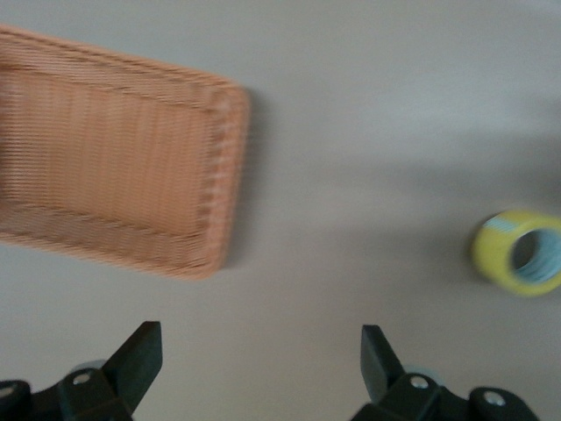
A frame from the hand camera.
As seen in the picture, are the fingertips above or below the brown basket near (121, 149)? below
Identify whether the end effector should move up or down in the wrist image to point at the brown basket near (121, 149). up
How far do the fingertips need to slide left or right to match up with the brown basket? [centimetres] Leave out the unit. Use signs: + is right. -20.3
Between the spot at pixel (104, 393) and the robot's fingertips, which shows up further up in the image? the robot's fingertips
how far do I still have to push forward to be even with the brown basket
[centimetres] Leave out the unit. 29.2
